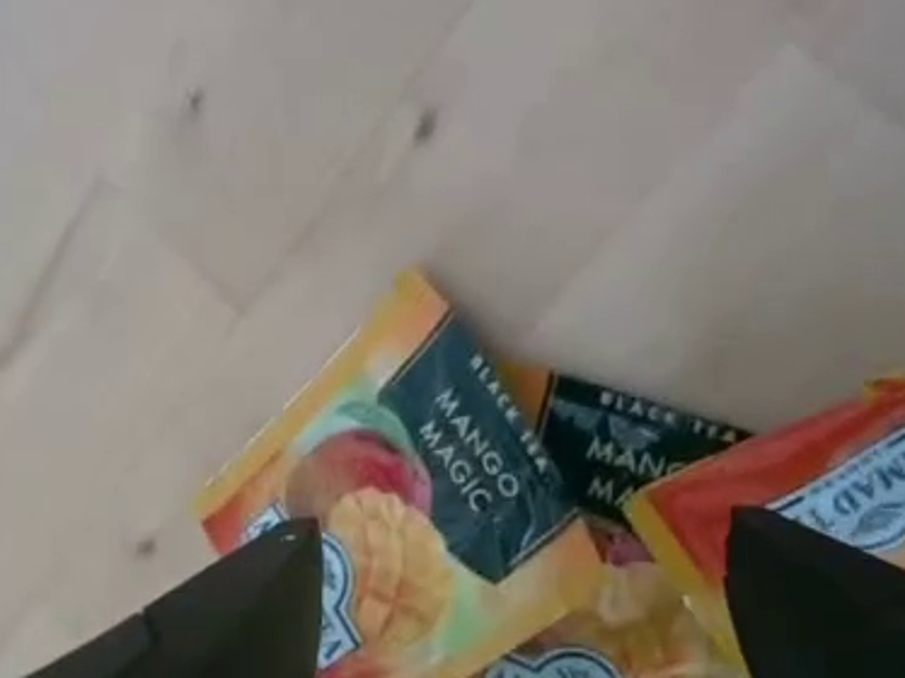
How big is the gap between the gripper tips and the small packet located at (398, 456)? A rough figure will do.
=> The fingertips are 4 cm from the small packet located at (398, 456).
